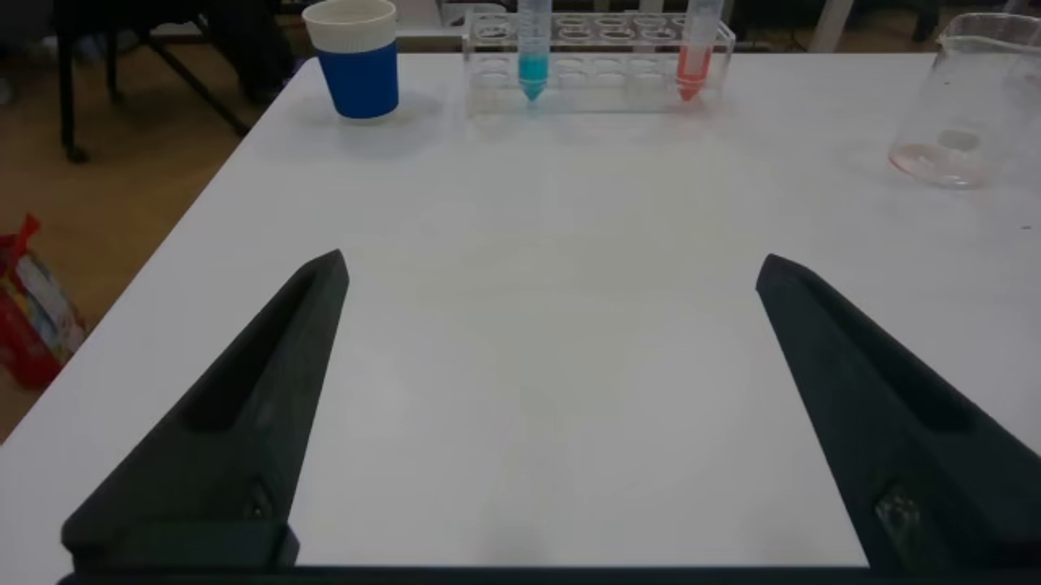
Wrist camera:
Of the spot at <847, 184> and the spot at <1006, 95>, the spot at <847, 184> is lower.
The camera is 23 cm above the table.
